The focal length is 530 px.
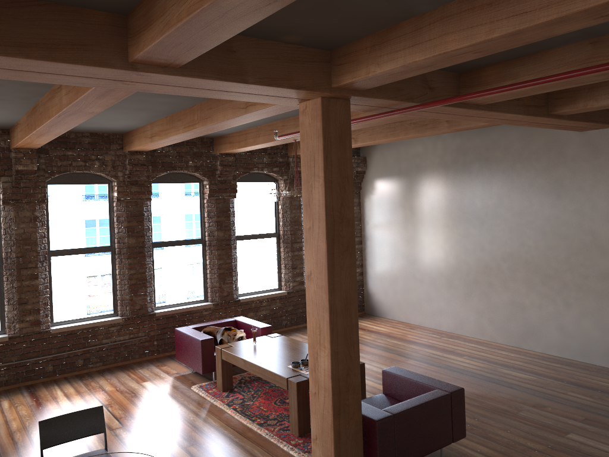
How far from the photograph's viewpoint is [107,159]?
7.63 meters

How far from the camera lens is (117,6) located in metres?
2.83

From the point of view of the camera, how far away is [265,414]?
5687mm

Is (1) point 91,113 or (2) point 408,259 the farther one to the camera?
(2) point 408,259

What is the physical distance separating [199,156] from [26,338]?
3573 millimetres

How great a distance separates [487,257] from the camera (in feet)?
27.0

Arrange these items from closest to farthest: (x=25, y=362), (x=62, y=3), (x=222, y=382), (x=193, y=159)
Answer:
(x=62, y=3) → (x=222, y=382) → (x=25, y=362) → (x=193, y=159)

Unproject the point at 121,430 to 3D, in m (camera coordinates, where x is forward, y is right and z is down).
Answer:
(5.47, -1.90, 2.35)

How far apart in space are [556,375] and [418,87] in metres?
4.41

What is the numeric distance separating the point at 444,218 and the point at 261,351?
13.8 feet

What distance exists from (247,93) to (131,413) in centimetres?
413

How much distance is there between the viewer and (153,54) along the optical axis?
2814 millimetres

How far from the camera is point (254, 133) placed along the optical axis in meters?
7.57

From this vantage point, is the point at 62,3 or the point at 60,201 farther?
the point at 60,201

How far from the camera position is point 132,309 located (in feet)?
25.7

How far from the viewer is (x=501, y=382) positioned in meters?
6.44

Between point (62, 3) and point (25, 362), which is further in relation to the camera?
point (25, 362)

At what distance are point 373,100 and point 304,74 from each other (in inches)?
28.6

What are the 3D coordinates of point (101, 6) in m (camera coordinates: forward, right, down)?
(2.82, -1.08, -1.06)

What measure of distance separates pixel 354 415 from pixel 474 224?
16.7ft

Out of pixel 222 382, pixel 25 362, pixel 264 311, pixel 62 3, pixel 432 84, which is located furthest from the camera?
pixel 264 311

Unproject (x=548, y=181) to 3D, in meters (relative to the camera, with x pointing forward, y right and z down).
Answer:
(7.39, 3.42, -0.32)

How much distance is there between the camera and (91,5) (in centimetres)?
279
